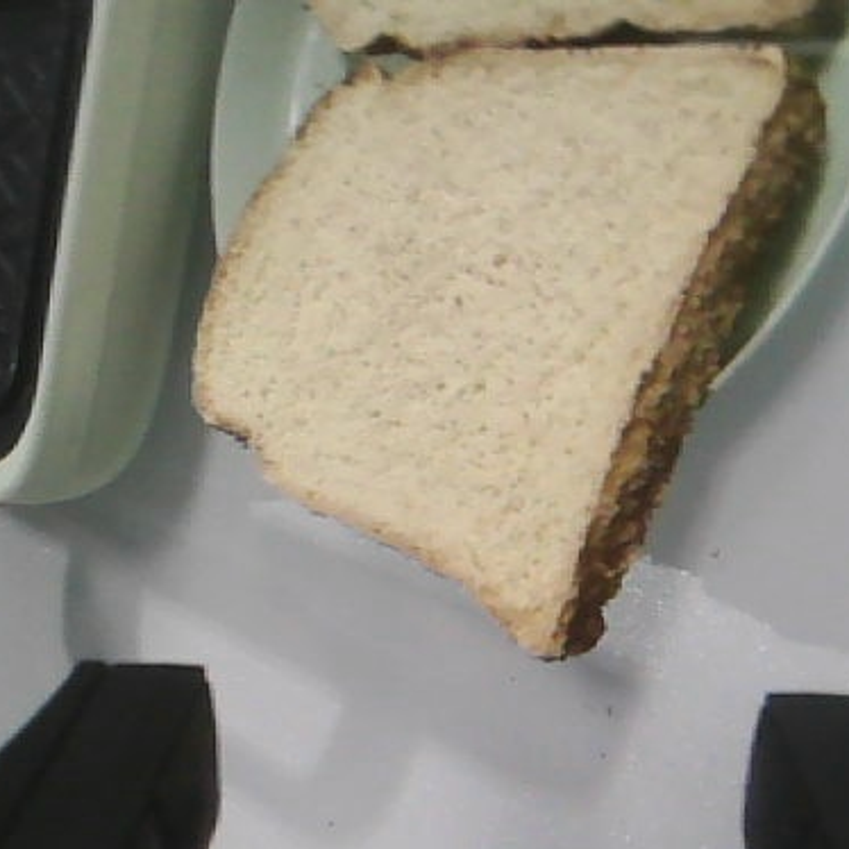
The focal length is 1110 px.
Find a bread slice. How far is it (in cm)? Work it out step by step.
Position in the image: (477, 293)
Edge pixels: (372, 532), (597, 48)
Apparent span = √((597 - 372)² + (532 - 48)²) = 534 px
Real span ≈ 10.5 cm
Distance = focal length · real span / apparent span = 1110 · 10.5 / 534 = 21.8 cm
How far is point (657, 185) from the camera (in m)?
0.20
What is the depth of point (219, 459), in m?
0.33
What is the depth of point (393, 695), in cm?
27.3
